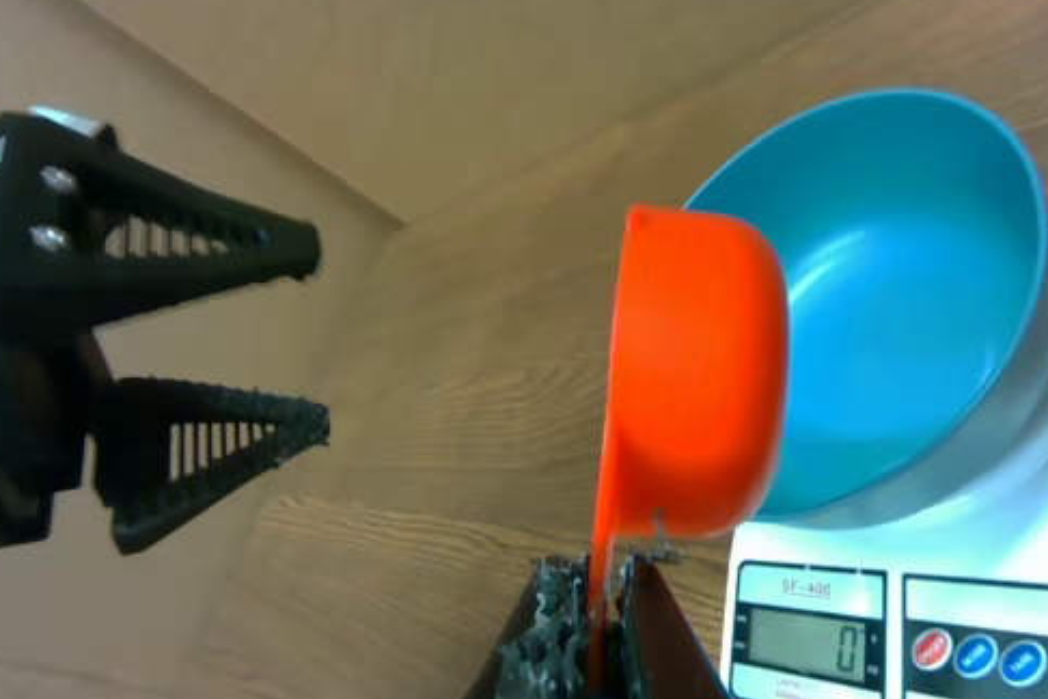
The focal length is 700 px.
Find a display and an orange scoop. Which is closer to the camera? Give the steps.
Display: pixel (807, 643), depth ≈ 27.3 cm
Orange scoop: pixel (697, 363), depth ≈ 9.1 cm
Comparison: 9.1 < 27.3
Closer: orange scoop
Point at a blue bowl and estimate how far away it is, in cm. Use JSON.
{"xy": [889, 188], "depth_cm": 28.7}
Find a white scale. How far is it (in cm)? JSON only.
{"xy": [960, 615], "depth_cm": 23.7}
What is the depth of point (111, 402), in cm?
24.9
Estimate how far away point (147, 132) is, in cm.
72.6
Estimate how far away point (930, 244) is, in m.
0.284
